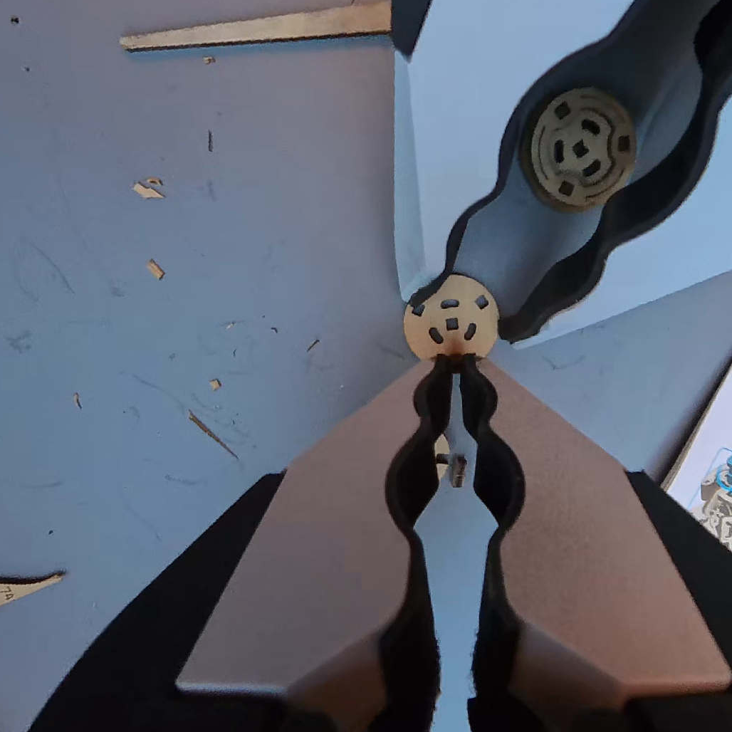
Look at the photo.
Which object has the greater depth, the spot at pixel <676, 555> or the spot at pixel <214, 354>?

Of the spot at pixel <676, 555> and the spot at pixel <214, 354>, the more remote from the camera is the spot at pixel <214, 354>.

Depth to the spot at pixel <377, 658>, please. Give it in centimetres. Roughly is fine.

From the viewpoint of this photo, the spot at pixel <377, 658> is 7 centimetres away.

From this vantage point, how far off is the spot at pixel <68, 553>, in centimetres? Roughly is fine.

The depth at the spot at pixel <68, 553> is 18 centimetres.

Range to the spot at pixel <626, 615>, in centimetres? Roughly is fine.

The camera sees the spot at pixel <626, 615> at a depth of 6 centimetres.

